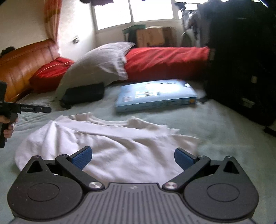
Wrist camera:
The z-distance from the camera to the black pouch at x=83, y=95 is fifty-three centimetres.
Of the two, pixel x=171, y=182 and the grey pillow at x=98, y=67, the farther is the grey pillow at x=98, y=67.
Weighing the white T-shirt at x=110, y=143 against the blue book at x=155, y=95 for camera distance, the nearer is the white T-shirt.
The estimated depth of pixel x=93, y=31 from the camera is two hundred five centimetres.
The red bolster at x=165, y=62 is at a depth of fifty-six centimetres.
